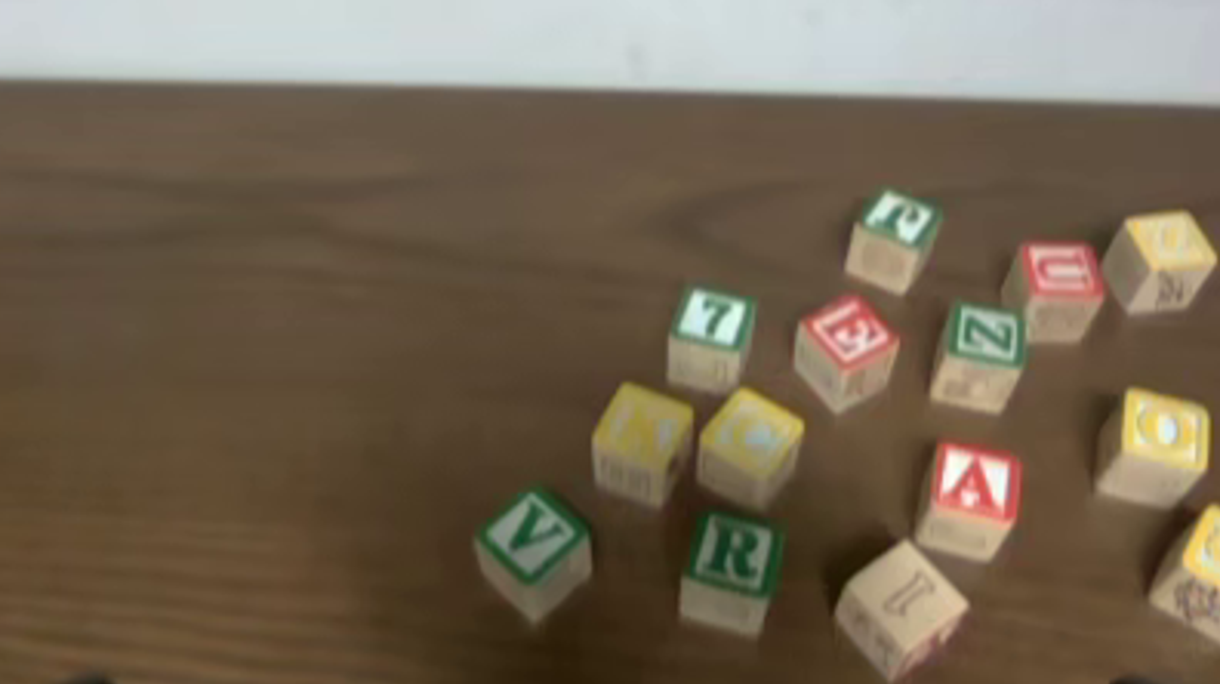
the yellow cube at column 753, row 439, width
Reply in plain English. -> Around 3.6 centimeters, I'd say.
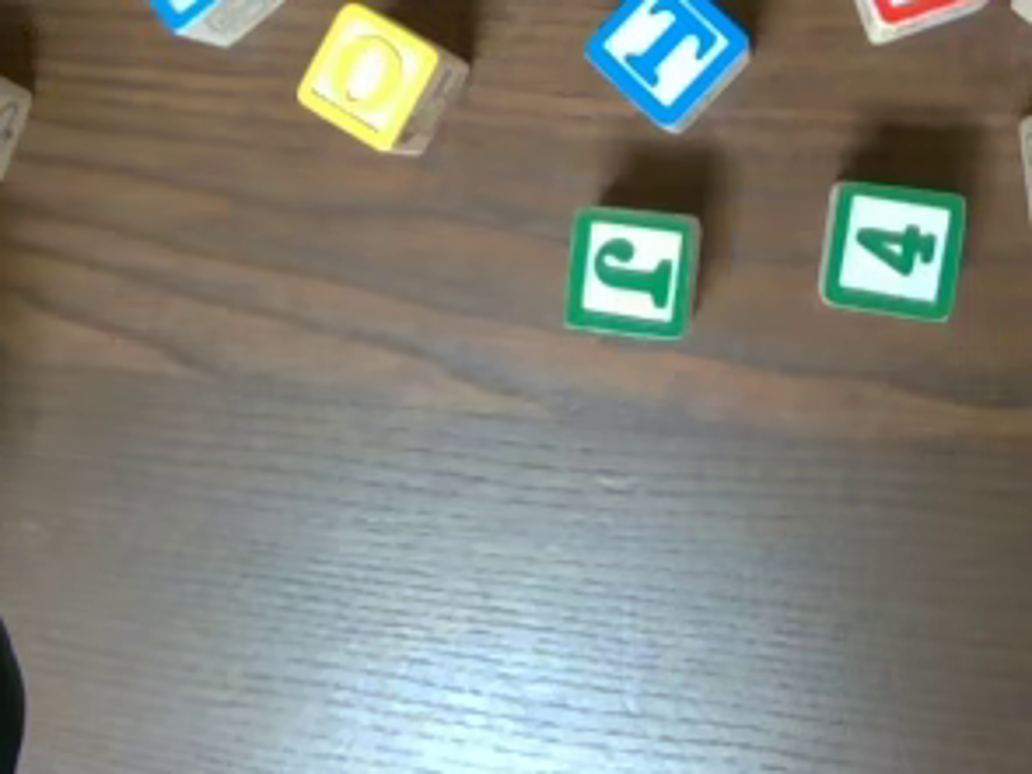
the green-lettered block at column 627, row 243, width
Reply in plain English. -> Around 3.1 centimeters, I'd say.
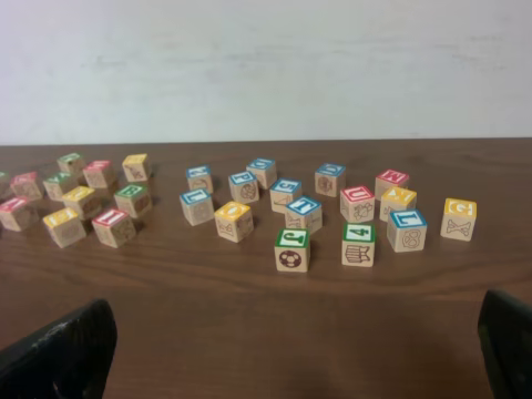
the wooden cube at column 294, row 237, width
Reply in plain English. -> Around 3.2 centimeters, I'd say.
